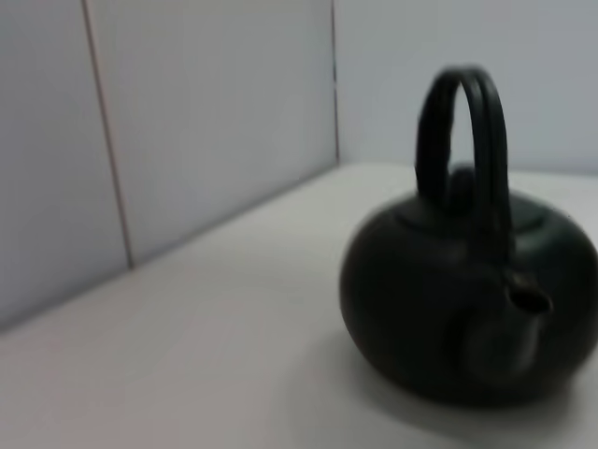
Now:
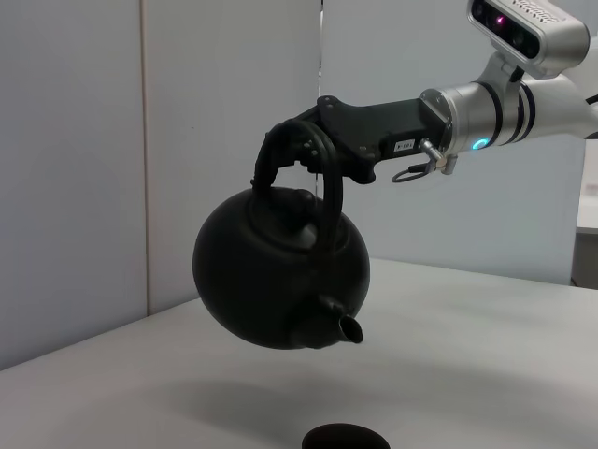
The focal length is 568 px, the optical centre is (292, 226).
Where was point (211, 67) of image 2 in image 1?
out of view
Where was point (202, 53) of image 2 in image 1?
out of view
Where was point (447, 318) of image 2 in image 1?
hidden
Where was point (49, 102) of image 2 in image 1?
out of view
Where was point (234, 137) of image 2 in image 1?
[223, 19]
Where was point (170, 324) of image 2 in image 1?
[158, 279]
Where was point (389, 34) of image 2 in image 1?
out of view
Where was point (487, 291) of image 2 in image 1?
[569, 198]
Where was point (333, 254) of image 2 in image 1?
moved
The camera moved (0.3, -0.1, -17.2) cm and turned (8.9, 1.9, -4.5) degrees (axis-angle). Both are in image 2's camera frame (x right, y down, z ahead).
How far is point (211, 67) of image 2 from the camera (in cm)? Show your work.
Same point in image 1: out of view, so can't triangulate
Estimated depth ≈ 70.2 cm
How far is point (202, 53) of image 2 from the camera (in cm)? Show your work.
Same point in image 1: out of view, so can't triangulate
Estimated depth ≈ 68.3 cm
